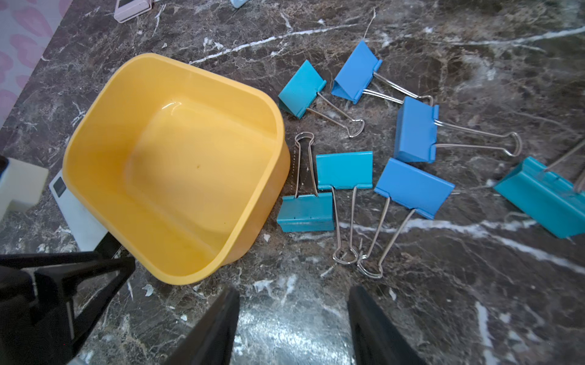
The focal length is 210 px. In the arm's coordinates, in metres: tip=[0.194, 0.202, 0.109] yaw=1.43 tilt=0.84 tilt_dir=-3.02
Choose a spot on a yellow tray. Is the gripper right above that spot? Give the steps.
Yellow tray: at (177, 160)
Where the gripper would land: (322, 280)
Offset right in the image ≈ -0.181 m
Offset up in the image ≈ 0.130 m
Image right, in the arm's axes = (cos(yaw), sin(yaw)) = (cos(1.43), sin(1.43)) = (0.140, 0.990)
Image up, in the arm's axes = (-sin(yaw), cos(yaw)) = (-0.990, 0.140)
Move = offset right × image right + offset up × image up = -0.181 × (0.140, 0.990) + 0.130 × (-0.990, 0.140) = (-0.154, -0.161) m
New position = tip + move = (0.194, 0.202) + (-0.154, -0.161) = (0.040, 0.041) m
Distance to move = √((-0.154)² + (-0.161)²) = 0.223 m
Lined up (within 0.02 m)? 0.223 ≥ 0.02, so no
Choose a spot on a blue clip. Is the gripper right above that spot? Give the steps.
Blue clip: at (344, 170)
Where the gripper would land: (322, 280)
Offset right in the image ≈ 0.028 m
Offset up in the image ≈ 0.091 m
Image right, in the arm's axes = (cos(yaw), sin(yaw)) = (cos(1.43), sin(1.43)) = (0.140, 0.990)
Image up, in the arm's axes = (-sin(yaw), cos(yaw)) = (-0.990, 0.140)
Move = offset right × image right + offset up × image up = 0.028 × (0.140, 0.990) + 0.091 × (-0.990, 0.140) = (-0.086, 0.040) m
New position = tip + move = (0.194, 0.202) + (-0.086, 0.040) = (0.108, 0.242) m
Distance to move = √((-0.086)² + 0.040²) = 0.095 m
Lined up (within 0.02 m)? 0.095 ≥ 0.02, so no
